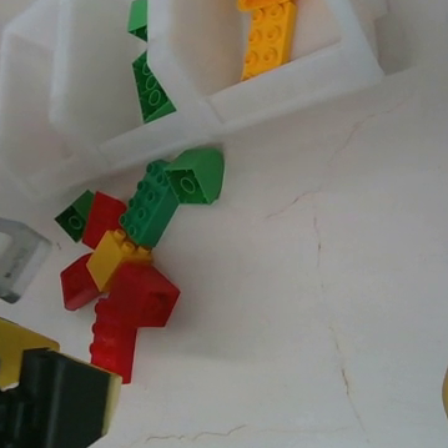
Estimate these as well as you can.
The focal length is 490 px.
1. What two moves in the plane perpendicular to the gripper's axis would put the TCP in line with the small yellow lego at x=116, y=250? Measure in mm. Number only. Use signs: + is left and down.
+65, +139
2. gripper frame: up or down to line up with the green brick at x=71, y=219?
down
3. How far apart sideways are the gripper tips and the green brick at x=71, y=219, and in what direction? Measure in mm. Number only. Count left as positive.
+118
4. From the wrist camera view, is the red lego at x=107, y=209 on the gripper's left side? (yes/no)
Yes.
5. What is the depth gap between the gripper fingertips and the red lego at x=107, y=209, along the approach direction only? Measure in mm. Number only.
295
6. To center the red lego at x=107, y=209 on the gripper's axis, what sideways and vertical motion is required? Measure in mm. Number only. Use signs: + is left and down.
+79, +126
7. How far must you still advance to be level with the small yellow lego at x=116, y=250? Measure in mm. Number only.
252
